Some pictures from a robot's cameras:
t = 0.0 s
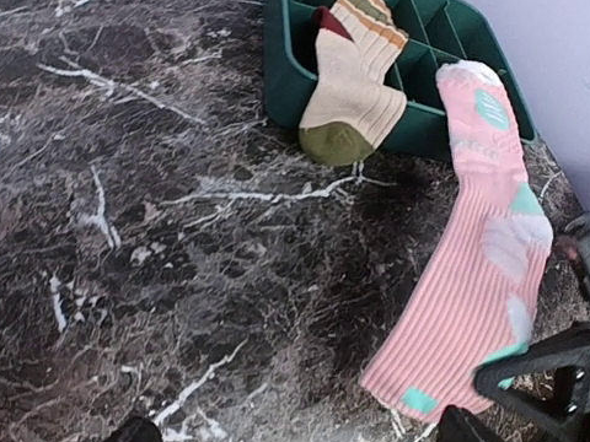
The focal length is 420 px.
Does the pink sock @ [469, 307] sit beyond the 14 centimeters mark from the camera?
yes
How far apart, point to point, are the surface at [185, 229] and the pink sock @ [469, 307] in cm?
20.9
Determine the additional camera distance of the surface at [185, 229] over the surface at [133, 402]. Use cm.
6.3
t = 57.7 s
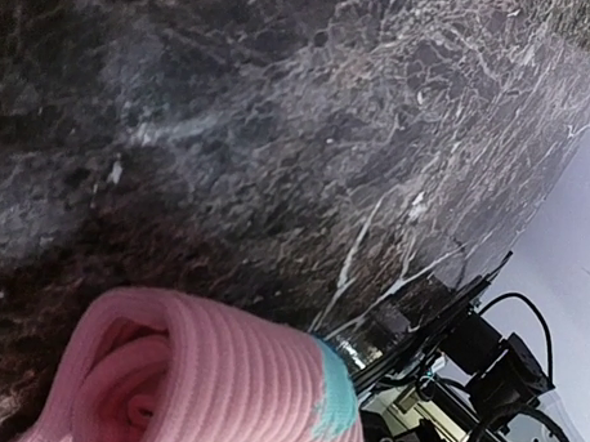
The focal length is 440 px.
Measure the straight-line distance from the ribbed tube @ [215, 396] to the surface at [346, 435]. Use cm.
4.4
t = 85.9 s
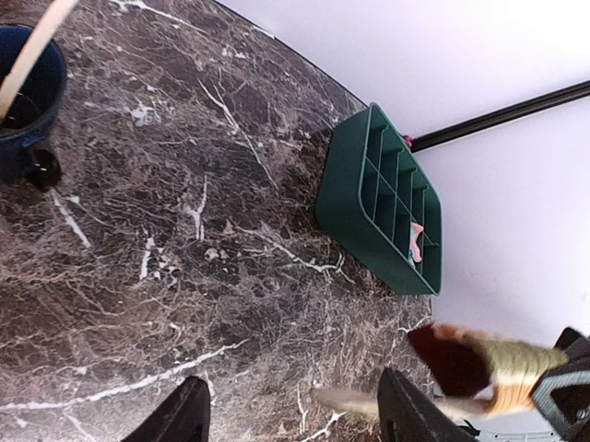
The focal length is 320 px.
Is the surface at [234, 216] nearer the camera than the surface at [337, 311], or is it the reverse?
surface at [234, 216]
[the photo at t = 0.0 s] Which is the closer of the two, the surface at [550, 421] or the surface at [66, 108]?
surface at [550, 421]
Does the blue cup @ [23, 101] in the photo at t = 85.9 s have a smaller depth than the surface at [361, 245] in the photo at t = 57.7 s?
no
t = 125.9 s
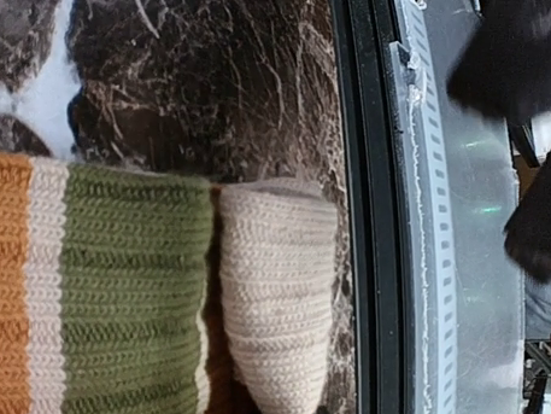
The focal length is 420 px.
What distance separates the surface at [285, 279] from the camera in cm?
8.4
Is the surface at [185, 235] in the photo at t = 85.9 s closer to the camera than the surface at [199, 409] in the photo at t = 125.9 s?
no
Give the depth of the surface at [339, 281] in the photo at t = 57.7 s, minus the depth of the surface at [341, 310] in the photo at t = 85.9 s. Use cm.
-28.0
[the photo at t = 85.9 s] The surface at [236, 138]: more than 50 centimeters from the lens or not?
no
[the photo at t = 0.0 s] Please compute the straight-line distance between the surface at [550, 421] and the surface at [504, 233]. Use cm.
13.0
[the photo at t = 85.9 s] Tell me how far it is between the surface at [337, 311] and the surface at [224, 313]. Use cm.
19.0
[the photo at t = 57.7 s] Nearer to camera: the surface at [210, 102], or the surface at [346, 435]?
surface at [210, 102]
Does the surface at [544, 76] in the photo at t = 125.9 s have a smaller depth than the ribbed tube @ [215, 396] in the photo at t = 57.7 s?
yes
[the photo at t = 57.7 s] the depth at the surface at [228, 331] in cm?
8.0
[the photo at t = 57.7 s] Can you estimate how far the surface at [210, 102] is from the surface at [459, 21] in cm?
7.4
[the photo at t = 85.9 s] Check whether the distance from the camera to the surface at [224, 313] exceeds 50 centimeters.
no
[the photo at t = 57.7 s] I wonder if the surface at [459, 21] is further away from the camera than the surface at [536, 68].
no
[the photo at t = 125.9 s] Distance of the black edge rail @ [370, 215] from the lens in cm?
17.2
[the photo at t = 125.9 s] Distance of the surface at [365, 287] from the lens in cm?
16.1
